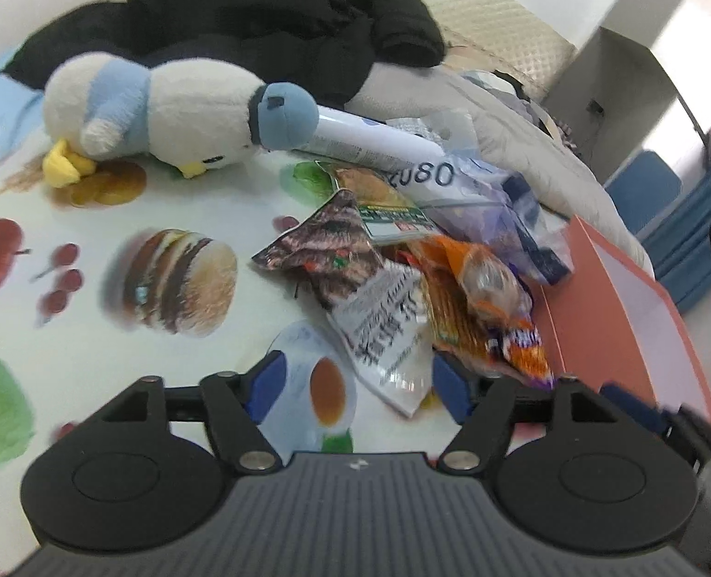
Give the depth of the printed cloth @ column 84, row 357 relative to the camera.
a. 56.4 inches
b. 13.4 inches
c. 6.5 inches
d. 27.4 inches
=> c. 6.5 inches
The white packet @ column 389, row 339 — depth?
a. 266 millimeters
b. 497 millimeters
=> a. 266 millimeters
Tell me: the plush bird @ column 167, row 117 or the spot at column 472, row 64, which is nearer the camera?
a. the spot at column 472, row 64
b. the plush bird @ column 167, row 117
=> b. the plush bird @ column 167, row 117
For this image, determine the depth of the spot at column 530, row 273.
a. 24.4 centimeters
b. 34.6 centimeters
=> b. 34.6 centimeters
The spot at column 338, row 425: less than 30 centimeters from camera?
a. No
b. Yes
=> b. Yes
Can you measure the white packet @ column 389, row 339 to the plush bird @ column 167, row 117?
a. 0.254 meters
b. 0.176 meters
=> a. 0.254 meters
